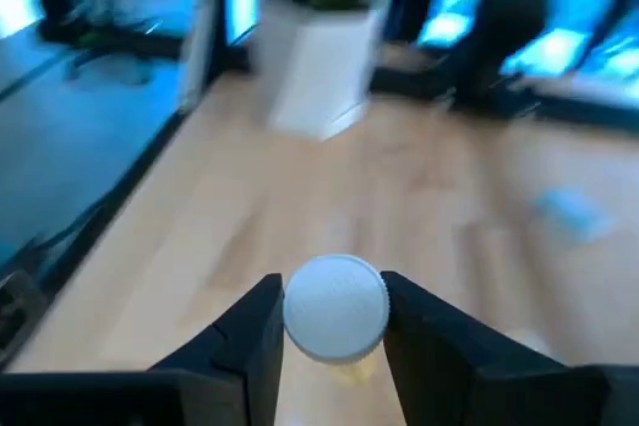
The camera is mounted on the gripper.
Prompt: What's the range from the camera to the yellow bottle? No need to be exact.
Response: Depth: 10 centimetres.

Prompt: Does the yellow bottle fit in 1 centimetre of space side to side?
Response: no

